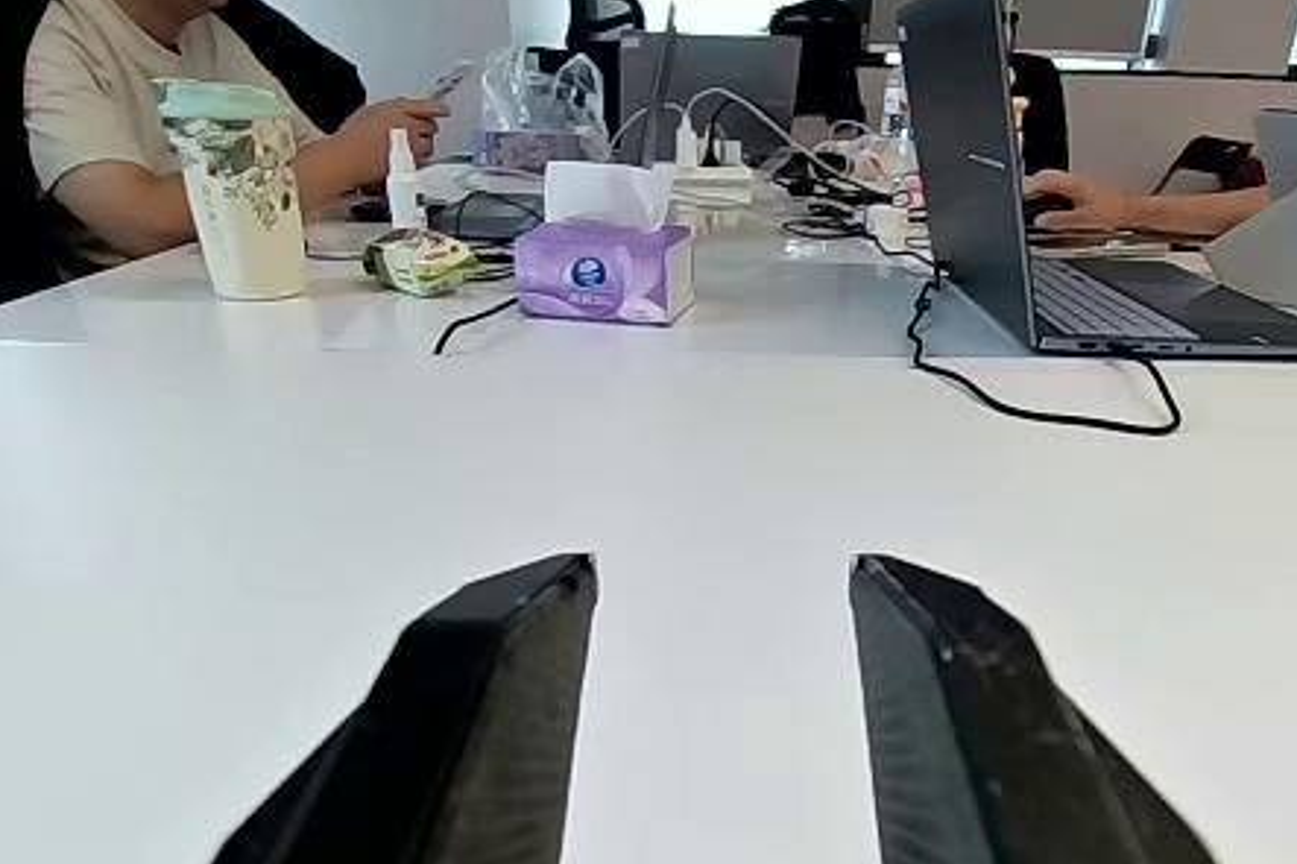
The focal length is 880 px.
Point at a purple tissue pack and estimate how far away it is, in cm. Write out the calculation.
Position in the image: (584, 270)
Endpoints: (601, 319), (607, 225)
Size in pixels = √((607 - 601)² + (319 - 225)²) = 94 px
Actual size ≈ 6.9 cm
Depth = focal length × actual size / size in pixels = 880 × 6.9 / 94 = 64.6 cm
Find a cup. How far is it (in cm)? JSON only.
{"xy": [232, 139], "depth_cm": 63.2}
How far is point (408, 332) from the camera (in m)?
0.65
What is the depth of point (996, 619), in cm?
7.8
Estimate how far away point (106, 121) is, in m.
0.91
